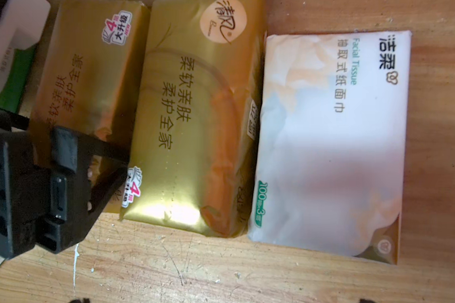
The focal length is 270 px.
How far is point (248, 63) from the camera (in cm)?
17.5
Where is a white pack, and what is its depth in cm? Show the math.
Position in the image: (333, 140)
Edge pixels: (322, 251), (344, 33)
Apparent size = √((344 − 322)² + (251 − 33)²) = 219 px
True size ≈ 12.9 cm
Depth = focal length × true size / apparent size = 270 × 12.9 / 219 = 15.9 cm
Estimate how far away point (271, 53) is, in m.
0.183
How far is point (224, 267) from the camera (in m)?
0.228
